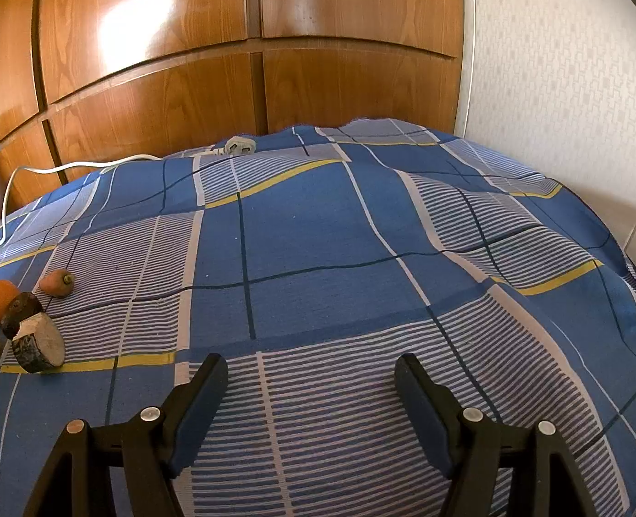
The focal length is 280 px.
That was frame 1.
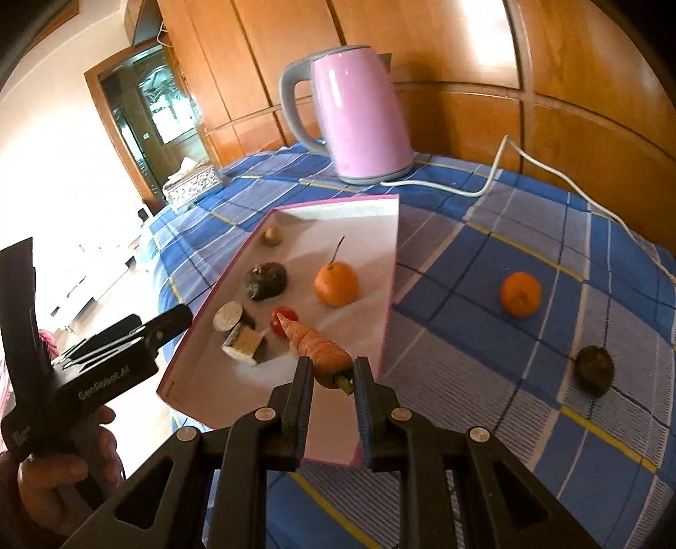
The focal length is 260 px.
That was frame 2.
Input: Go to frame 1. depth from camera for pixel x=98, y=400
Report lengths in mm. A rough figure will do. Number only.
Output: 95
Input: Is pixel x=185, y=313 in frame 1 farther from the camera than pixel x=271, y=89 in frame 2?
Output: No
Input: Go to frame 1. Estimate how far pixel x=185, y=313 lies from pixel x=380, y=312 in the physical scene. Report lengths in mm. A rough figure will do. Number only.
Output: 107
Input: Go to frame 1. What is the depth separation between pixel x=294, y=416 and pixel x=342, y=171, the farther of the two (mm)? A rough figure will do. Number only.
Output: 124
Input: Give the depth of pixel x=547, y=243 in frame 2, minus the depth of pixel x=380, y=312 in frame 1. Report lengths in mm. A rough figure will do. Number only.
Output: 85
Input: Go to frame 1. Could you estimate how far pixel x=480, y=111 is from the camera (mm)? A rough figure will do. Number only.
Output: 431
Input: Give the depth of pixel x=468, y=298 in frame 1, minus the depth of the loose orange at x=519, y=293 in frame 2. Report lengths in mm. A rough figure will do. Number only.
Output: -25
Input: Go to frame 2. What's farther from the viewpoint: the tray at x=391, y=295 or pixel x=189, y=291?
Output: pixel x=189, y=291
